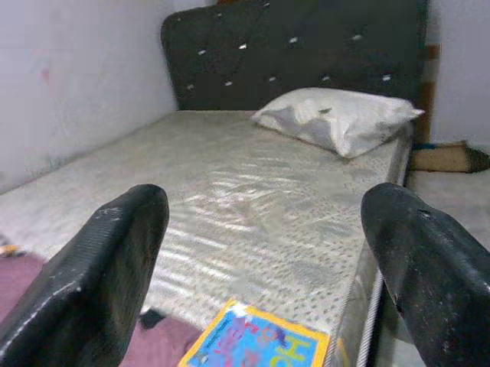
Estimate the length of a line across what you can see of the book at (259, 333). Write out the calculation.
True size ≈ 19.6 cm
Edges: (202, 333), (327, 333)
Size in the image = 327 - 202 = 125 px
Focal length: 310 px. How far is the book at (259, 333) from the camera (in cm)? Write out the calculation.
Depth = focal length · true size / size in the image = 310 · 19.6 / 125 = 48.6 cm
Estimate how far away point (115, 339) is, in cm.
6.7
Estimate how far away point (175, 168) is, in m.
1.16
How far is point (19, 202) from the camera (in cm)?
108.5
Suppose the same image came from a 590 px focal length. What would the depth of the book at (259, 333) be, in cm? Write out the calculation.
Depth = focal length · true size / size in the image = 590 · 19.6 / 125 = 92.5 cm
